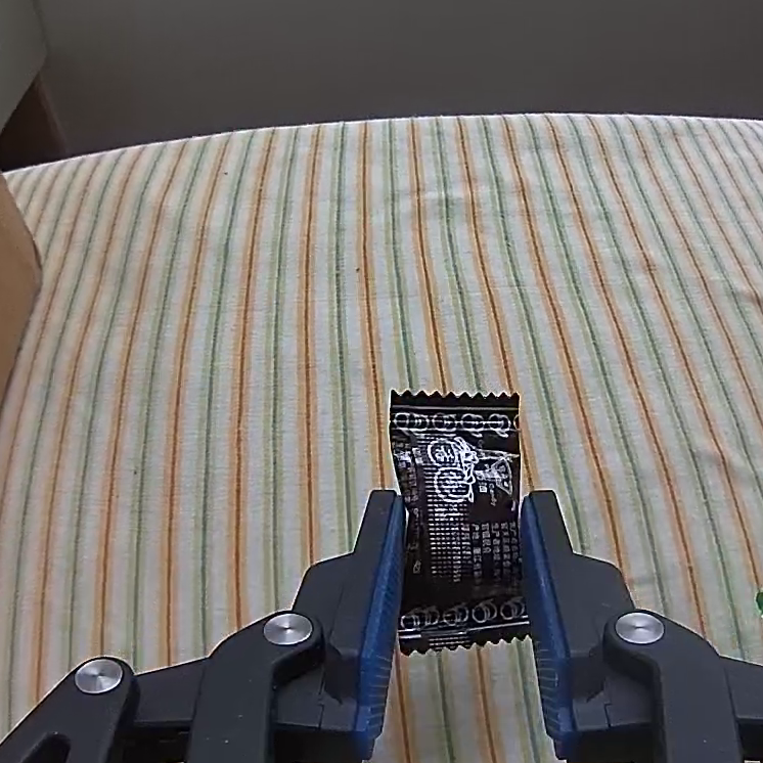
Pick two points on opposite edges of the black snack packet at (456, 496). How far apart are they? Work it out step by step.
Physical size ≈ 5.1 cm
Edge pixels: (453, 393), (462, 646)
Apparent size = √((462 - 453)² + (646 - 393)²) = 253 px
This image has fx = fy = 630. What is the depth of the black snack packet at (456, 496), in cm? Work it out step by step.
Depth = focal length × physical size / apparent size = 630 × 5.1 / 253 = 12.7 cm
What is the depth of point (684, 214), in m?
0.223
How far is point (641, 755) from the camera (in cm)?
6.6
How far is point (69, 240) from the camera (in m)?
0.195
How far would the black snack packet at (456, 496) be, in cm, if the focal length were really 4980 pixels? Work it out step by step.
Depth = focal length × physical size / apparent size = 4980 × 5.1 / 253 = 100.4 cm
